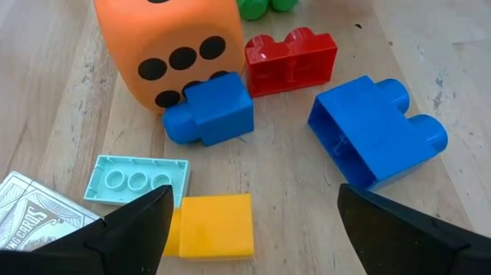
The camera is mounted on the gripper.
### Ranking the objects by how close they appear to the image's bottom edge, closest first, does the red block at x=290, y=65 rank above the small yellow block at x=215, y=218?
No

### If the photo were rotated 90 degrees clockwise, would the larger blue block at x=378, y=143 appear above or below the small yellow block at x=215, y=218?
Below

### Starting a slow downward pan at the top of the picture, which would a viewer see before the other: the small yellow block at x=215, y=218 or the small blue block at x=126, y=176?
The small blue block

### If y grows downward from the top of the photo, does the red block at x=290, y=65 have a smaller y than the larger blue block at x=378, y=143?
Yes

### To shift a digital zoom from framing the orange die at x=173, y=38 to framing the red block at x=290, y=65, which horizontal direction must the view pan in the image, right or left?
Right

